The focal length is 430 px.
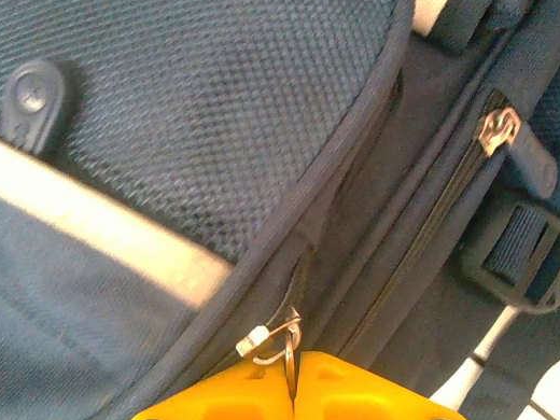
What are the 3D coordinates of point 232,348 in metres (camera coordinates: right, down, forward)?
(-0.009, 0.027, 0.082)

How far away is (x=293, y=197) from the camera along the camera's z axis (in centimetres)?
8.1

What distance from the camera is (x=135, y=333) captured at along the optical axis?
0.08 metres

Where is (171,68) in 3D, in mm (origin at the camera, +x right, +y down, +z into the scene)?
(-22, -29, 87)

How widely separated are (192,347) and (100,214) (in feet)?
0.10

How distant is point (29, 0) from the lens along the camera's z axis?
9.3cm

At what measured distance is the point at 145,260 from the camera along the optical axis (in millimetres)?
80

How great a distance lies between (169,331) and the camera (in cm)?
8.0

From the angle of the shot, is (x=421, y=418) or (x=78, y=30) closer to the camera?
(x=421, y=418)

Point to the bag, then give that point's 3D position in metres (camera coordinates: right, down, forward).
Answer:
(158, 86), at (-0.024, -0.025, 0.086)

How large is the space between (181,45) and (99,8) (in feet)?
0.07

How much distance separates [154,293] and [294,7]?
64mm

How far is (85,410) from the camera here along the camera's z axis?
82 millimetres

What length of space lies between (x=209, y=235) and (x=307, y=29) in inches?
1.82

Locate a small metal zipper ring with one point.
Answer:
[284, 336]

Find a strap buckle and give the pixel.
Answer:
(518, 260)

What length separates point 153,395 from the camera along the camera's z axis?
7.6 cm

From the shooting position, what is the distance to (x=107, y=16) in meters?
0.09

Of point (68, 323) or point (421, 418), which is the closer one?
point (421, 418)
